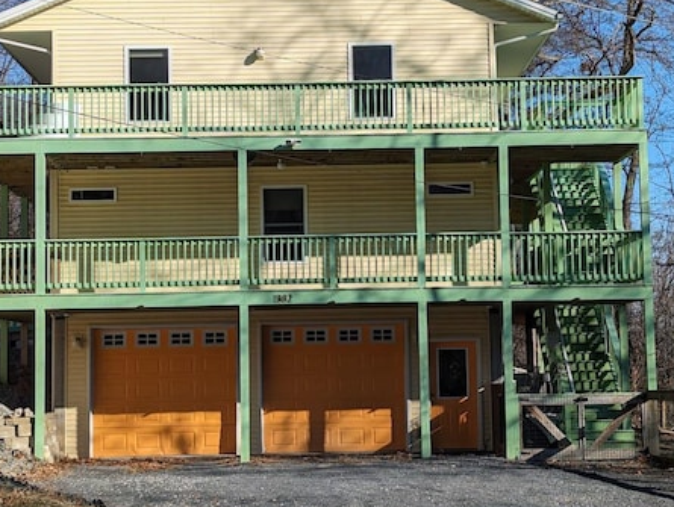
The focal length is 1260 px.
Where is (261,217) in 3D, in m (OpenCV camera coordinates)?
(-1.47, -0.70, 24.43)

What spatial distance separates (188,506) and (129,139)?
343 inches

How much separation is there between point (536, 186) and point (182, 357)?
8.00 meters

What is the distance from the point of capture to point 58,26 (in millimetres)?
24311

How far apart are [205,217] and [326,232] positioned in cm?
237

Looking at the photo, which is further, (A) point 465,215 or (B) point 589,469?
(A) point 465,215

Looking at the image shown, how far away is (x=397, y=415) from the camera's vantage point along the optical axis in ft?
79.9

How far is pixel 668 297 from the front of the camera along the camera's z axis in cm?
4256

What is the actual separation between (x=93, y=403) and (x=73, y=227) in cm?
339

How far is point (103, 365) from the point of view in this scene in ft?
80.0

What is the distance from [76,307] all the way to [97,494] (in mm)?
5695

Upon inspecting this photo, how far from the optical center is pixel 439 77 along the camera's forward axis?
80.2 feet

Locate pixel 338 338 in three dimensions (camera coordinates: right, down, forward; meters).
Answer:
(0.03, 1.65, 24.59)

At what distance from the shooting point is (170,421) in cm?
2422

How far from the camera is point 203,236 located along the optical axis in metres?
23.7

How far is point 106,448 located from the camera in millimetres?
24118

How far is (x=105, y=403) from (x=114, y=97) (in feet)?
19.2

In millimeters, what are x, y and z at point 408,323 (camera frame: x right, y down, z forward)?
(1380, 1349, 24527)

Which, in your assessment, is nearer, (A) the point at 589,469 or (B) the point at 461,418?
(A) the point at 589,469

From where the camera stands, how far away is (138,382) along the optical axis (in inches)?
958

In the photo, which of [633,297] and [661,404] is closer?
[633,297]
